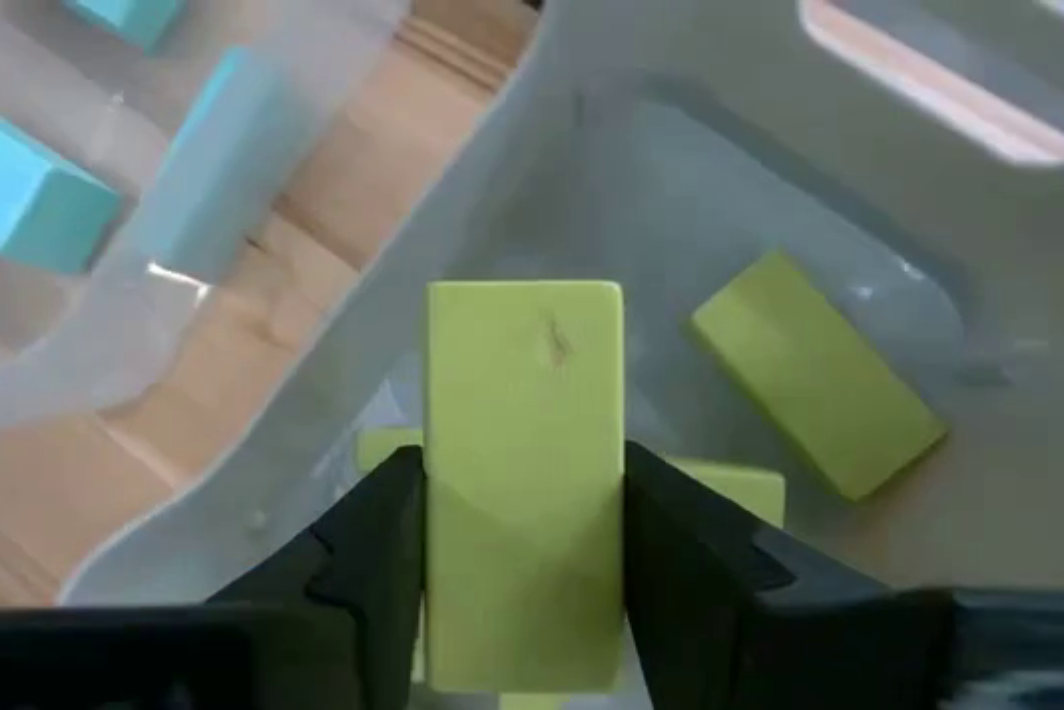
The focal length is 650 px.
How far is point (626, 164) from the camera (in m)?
0.187
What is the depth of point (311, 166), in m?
0.202
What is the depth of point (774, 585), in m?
0.061
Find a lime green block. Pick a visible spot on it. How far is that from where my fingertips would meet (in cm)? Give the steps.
Where the fingertips would meet: pixel (517, 471), depth ≈ 10.9 cm
Lime green block: pixel (861, 425), depth ≈ 15.6 cm
Ahead = object depth − fingertip depth = 15.6 − 10.9 = 4.7 cm
Right of the fingertips ≈ 8.9 cm
Down from the fingertips ≈ -0.3 cm
Distance = √(ahead² + right² + down²) = √(4.7² + 8.9² + (-0.3)²) = 10.1 cm
